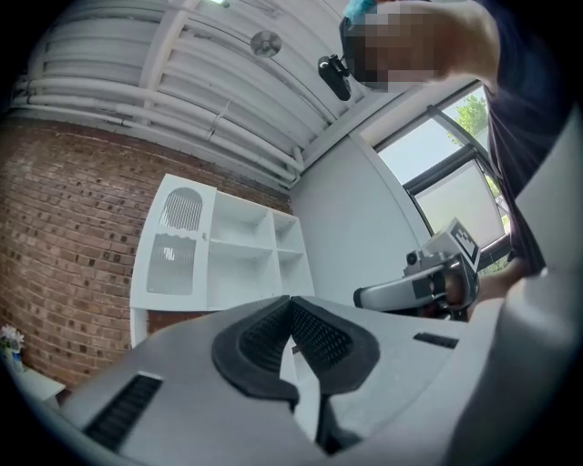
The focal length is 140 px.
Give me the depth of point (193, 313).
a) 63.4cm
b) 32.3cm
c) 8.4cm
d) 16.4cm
a
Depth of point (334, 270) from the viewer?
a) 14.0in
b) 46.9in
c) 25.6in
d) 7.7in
b
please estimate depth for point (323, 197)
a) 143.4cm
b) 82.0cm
a
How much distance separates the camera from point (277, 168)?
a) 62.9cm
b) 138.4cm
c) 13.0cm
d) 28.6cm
b
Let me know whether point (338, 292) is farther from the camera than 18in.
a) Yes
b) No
a
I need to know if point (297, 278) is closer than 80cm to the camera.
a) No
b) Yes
a
